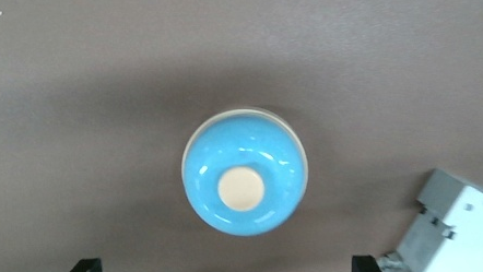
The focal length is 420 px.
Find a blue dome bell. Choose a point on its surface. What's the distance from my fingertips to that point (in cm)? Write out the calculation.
Where the fingertips would meet: at (227, 264), depth ~ 16.4 cm
Blue dome bell: at (245, 186), depth ~ 18.4 cm
Ahead = object depth - fingertip depth = 18.4 - 16.4 = 2.0 cm
Right of the fingertips ~ 0.7 cm
Down from the fingertips ~ -2.7 cm
Total distance = sqrt(ahead**2 + right**2 + down**2) = sqrt(2.0**2 + 0.7**2 + (-2.7)**2) = 3.4 cm
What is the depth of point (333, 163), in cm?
22.3
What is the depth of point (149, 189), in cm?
22.6
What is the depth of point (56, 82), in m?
0.22
